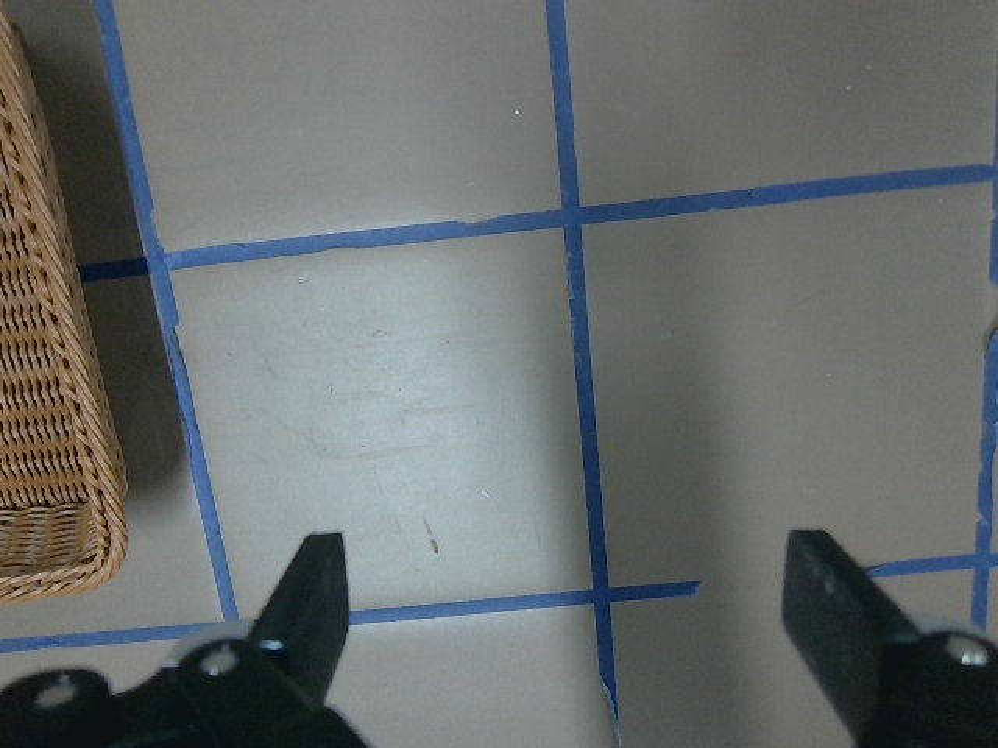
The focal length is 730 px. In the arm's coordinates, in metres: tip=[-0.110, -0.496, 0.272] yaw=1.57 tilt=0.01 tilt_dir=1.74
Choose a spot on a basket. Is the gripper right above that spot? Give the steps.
Basket: at (64, 536)
Where the gripper would land: (539, 342)
Gap right in the image ≈ -0.273 m
Gap up in the image ≈ -0.101 m
Image right, in the arm's axes = (cos(yaw), sin(yaw)) = (cos(1.57), sin(1.57)) = (0.001, 1.000)
Image up, in the arm's axes = (-sin(yaw), cos(yaw)) = (-1.000, 0.001)
Move = gap right * image right + gap up * image up = -0.273 * (0.001, 1.000) + (-0.101) * (-1.000, 0.001) = (0.101, -0.273) m
New position = tip + move = (-0.110, -0.496) + (0.101, -0.273) = (-0.009, -0.769) m
Length of the move = sqrt(0.101^2 + (-0.273)^2) = 0.291 m
Lined up (within 0.02 m)? 0.291 >= 0.02, so no
